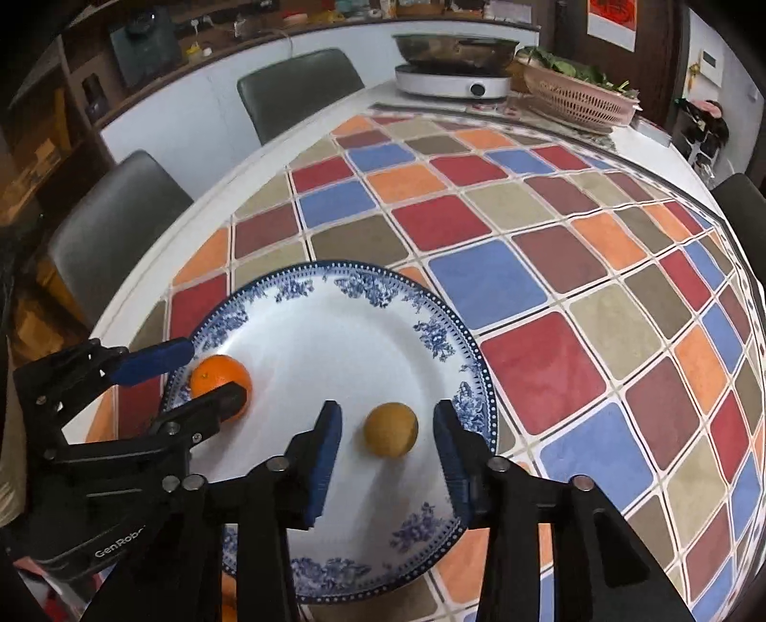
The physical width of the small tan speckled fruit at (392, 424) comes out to 2.6 centimeters.
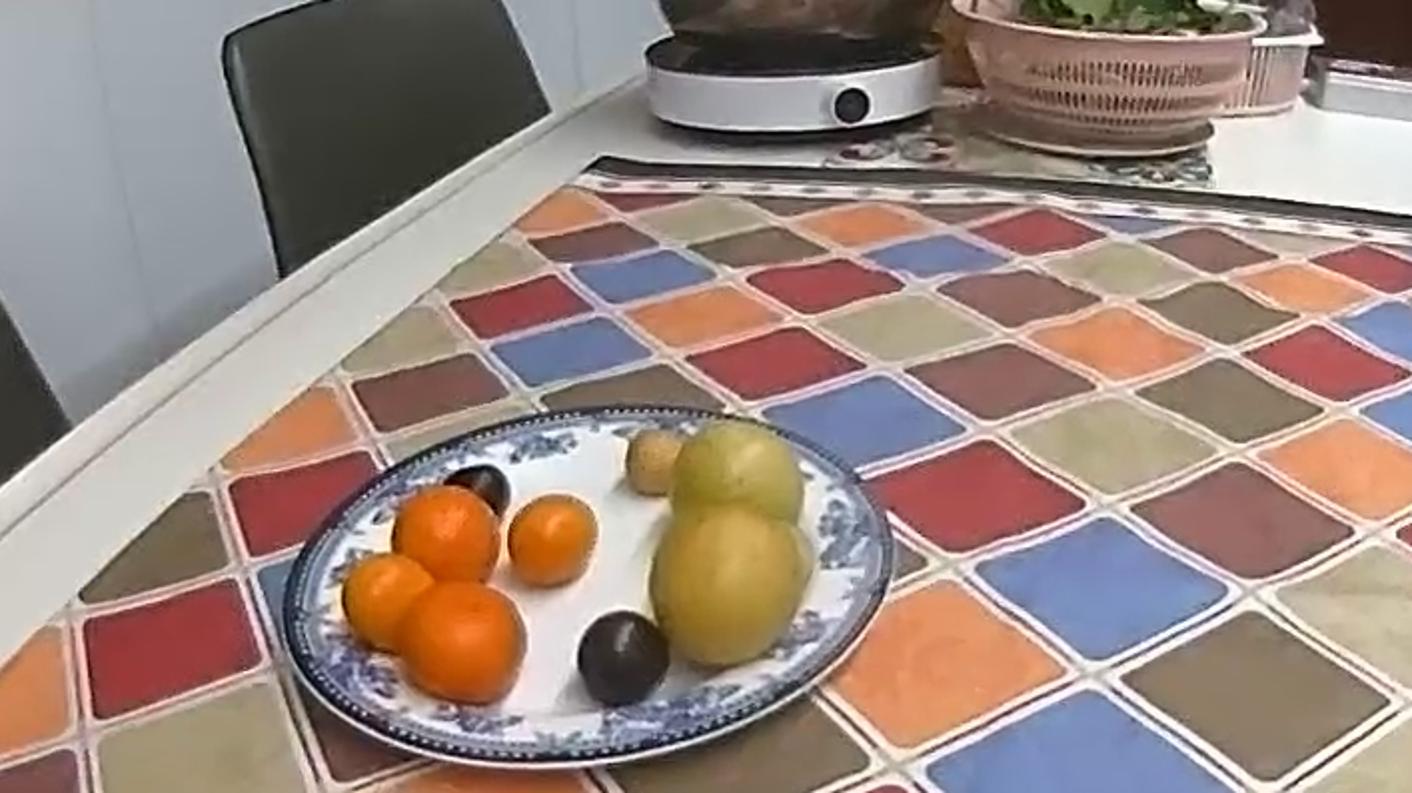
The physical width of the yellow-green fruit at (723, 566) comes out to 4.7 centimeters.
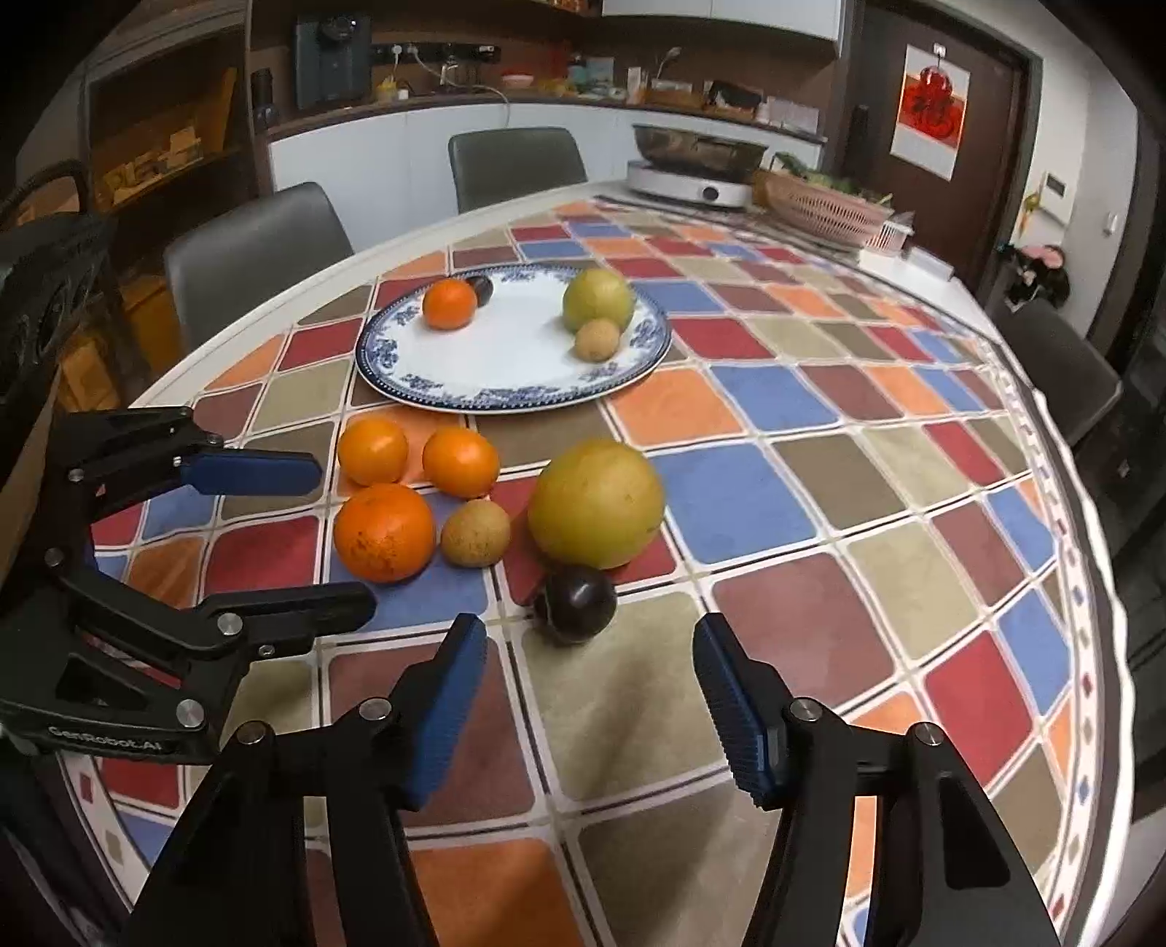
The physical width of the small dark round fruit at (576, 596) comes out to 2.7 centimeters.
